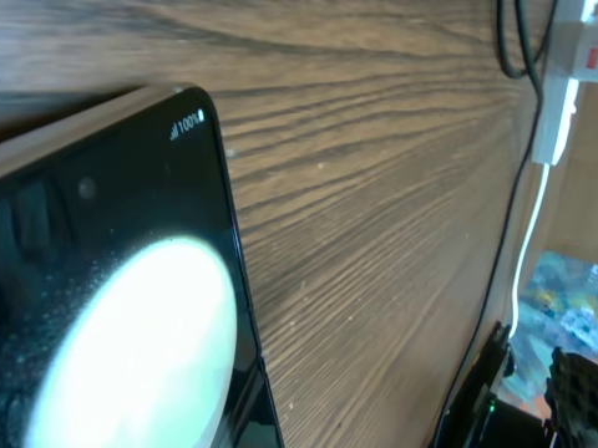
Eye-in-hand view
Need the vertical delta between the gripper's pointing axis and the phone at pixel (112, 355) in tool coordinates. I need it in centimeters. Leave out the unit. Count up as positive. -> 1.9
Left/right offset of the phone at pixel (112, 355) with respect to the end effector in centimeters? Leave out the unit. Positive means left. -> 4.4
